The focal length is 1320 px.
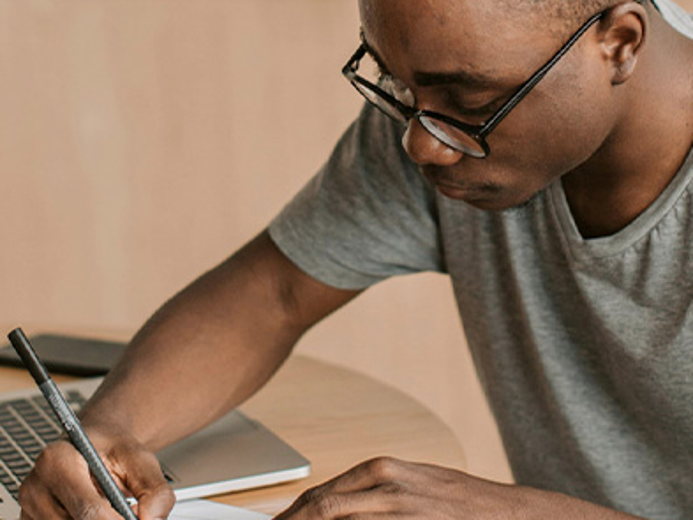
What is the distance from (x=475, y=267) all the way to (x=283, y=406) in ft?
0.81

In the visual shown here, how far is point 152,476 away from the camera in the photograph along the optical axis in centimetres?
104

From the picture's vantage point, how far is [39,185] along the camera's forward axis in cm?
255

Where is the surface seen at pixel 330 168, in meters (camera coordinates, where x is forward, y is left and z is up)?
(1.40, 0.02, 0.10)

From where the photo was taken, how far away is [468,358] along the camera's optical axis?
2.65 meters

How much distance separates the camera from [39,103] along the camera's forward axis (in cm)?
251

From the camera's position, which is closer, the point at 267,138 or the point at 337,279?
the point at 337,279

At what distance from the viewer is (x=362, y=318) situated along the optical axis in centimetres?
263

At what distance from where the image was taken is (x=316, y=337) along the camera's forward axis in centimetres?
264

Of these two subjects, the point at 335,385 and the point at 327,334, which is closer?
the point at 335,385

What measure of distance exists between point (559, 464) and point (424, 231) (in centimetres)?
28

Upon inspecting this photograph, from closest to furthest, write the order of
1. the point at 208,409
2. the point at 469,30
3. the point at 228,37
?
the point at 469,30
the point at 208,409
the point at 228,37

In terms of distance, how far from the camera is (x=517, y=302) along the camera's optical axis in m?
1.36

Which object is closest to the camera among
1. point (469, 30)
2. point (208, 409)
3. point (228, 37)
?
point (469, 30)

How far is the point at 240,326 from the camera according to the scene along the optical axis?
51.8 inches

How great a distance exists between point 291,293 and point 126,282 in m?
1.31

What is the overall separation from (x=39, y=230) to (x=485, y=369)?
1.38 metres

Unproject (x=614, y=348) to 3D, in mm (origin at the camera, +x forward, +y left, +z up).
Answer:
(1252, -249, -82)

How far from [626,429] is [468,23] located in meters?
0.50

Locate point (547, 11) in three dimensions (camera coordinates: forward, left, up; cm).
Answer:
(101, -15, 19)

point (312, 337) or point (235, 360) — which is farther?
point (312, 337)

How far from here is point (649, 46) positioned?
1.13 metres

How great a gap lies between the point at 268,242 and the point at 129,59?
124 centimetres
